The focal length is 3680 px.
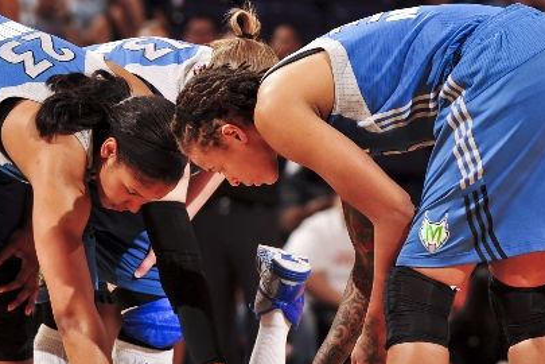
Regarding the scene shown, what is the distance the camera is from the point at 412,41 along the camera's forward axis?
719 cm

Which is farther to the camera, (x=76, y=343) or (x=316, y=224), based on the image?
(x=316, y=224)

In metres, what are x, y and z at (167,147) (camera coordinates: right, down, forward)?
(-0.21, -0.07, 7.27)

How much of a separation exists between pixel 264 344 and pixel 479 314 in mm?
9848

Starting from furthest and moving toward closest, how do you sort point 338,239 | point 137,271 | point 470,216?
point 338,239, point 137,271, point 470,216

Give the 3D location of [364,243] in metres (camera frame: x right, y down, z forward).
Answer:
(0.19, 0.13, 7.57)

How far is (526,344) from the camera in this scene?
7.42 metres

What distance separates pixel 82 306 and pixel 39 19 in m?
12.0

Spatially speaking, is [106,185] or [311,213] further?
[311,213]

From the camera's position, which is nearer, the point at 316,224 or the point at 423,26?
the point at 423,26

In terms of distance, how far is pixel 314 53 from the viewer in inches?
282

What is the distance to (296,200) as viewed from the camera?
19271 millimetres

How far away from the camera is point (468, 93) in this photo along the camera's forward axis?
23.2 feet

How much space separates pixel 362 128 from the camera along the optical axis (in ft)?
23.9

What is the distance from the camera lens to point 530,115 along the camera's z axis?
699cm

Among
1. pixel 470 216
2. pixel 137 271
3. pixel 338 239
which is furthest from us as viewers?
pixel 338 239

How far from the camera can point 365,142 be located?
24.3 feet

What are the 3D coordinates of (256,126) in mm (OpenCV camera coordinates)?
(-31, -107, 7042)

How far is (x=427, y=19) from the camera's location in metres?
7.26

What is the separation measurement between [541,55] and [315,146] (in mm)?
532

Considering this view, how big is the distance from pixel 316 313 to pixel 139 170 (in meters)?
10.5

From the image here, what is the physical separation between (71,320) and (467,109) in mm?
891

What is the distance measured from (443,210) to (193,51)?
171 cm
